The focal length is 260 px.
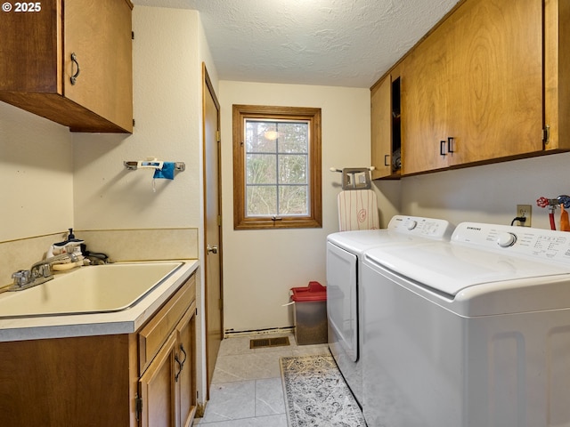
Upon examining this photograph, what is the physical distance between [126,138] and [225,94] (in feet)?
3.68

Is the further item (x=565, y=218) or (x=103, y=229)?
(x=103, y=229)

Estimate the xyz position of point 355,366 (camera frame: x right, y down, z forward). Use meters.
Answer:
(0.42, 0.91, 1.55)

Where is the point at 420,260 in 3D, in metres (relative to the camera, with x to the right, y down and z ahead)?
(0.55, 0.19, 1.06)

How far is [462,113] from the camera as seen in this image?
4.61 feet

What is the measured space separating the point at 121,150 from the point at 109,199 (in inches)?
11.2

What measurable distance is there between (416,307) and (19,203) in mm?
1661

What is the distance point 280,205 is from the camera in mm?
2477

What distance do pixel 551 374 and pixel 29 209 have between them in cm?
203

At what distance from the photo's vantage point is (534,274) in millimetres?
790

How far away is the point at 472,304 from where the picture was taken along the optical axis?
72 cm

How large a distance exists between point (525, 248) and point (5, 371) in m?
1.84

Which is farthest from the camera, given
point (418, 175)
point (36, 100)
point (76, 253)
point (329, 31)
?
point (418, 175)

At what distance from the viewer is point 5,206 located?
1057mm

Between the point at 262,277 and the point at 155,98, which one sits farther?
the point at 262,277

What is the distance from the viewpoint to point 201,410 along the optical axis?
1.51m

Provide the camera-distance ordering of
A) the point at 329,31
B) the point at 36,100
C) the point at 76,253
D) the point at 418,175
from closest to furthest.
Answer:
the point at 36,100
the point at 76,253
the point at 329,31
the point at 418,175

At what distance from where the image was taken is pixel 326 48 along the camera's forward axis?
1846 millimetres

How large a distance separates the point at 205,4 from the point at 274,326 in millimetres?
2461

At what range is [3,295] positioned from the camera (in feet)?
3.10

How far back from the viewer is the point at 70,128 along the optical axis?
1.42 meters

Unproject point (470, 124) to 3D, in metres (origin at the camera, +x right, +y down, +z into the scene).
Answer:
(0.97, -0.47, 1.36)

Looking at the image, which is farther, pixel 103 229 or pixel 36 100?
pixel 103 229
